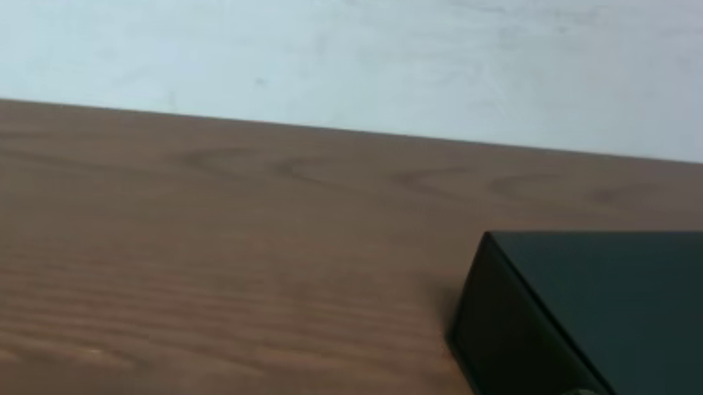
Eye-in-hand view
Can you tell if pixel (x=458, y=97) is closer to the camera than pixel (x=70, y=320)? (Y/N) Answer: N
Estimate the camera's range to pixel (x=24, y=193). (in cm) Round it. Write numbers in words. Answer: forty-two centimetres
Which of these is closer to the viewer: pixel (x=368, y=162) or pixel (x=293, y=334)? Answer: pixel (x=293, y=334)
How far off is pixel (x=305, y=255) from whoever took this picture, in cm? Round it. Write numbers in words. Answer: forty-two centimetres
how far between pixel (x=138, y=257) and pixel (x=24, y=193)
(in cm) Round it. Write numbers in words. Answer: twelve centimetres
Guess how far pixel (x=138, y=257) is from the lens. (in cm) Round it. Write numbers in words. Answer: thirty-eight centimetres
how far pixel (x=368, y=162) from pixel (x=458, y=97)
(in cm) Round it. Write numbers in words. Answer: thirteen centimetres
